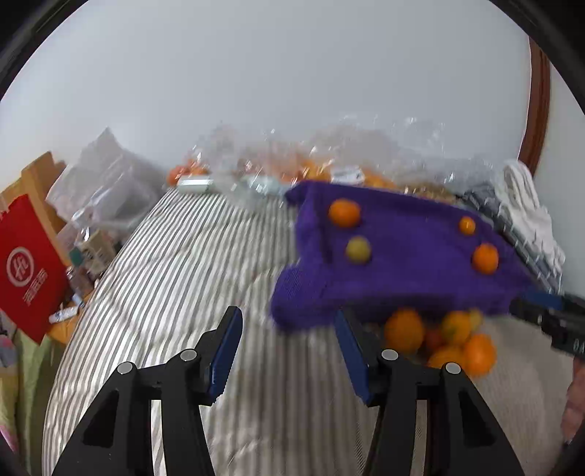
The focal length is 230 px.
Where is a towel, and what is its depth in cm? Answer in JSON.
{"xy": [402, 256], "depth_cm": 24.5}
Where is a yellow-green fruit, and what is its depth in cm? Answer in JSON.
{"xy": [358, 249], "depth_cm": 21.5}
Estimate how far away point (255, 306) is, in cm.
18.8
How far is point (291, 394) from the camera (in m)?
0.131
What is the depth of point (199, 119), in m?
0.377
